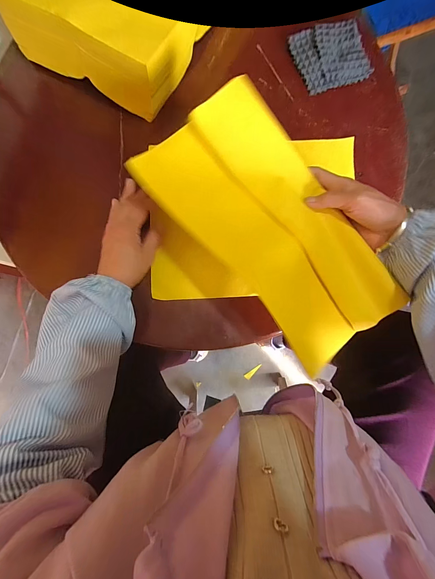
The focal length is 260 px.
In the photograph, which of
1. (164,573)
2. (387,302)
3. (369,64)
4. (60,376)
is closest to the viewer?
(164,573)

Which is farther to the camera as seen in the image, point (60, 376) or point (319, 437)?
point (60, 376)

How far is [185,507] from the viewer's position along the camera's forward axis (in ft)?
0.631

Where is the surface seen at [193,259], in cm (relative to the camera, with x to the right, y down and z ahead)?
(-4.0, -5.0, 43.4)

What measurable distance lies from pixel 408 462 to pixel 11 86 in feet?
3.013

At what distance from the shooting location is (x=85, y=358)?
0.312 m

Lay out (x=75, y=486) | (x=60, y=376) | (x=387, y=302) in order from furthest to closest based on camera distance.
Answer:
(x=387, y=302) > (x=60, y=376) > (x=75, y=486)

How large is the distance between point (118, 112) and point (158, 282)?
312 mm

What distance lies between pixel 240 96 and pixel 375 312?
31.6cm

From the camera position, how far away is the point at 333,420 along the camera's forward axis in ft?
0.852

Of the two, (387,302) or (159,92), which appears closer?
(387,302)

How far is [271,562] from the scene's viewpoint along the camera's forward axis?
16.9 centimetres

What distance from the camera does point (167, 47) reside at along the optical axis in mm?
370

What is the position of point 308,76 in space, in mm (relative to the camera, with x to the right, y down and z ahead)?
(163, -383, 475)

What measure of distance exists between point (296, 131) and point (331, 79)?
11.3 centimetres

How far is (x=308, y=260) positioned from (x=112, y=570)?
32.6cm

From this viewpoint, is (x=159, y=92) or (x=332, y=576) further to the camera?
(x=159, y=92)

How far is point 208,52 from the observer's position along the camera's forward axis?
0.480m

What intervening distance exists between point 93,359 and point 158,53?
0.414 m

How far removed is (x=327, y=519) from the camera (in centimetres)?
19.5

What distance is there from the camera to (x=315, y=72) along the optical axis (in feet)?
1.559

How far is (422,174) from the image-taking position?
1.048 metres

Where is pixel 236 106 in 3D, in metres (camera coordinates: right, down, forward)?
(0.023, -0.218, 0.316)
